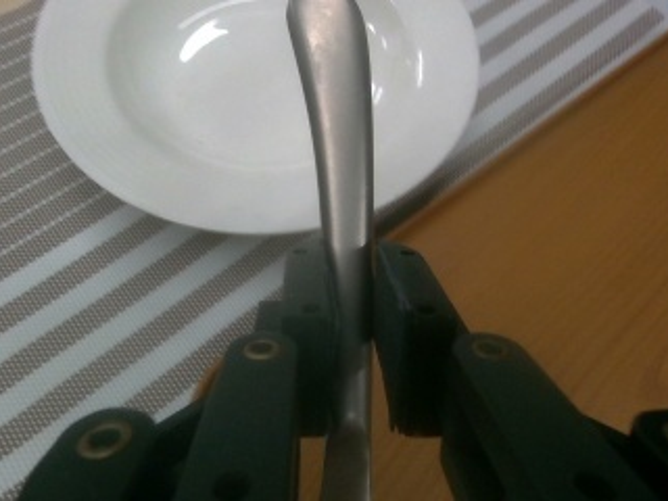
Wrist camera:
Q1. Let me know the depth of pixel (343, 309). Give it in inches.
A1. Approximately 3.8 in.

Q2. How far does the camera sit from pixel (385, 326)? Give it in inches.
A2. Approximately 3.4 in.

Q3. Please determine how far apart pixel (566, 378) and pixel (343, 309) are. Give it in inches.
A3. Approximately 5.8 in.

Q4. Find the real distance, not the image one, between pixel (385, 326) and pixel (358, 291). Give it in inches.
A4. Approximately 0.5 in.

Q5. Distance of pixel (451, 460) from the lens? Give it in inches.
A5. Approximately 2.8 in.

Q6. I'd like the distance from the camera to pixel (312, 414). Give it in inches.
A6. Approximately 3.1 in.

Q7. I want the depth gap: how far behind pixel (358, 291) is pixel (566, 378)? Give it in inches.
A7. Approximately 4.1 in.

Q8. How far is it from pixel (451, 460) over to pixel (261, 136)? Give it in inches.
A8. Approximately 7.3 in.

